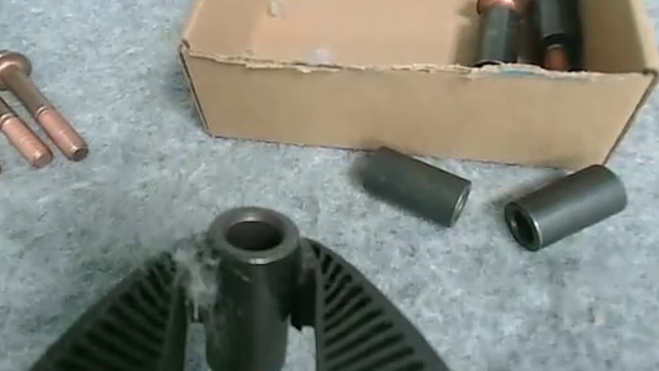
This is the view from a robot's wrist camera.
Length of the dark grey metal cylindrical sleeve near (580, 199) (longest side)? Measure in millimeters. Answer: 38
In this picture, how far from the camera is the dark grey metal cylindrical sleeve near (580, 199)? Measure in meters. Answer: 0.183
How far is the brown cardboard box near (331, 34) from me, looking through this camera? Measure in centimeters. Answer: 26.6
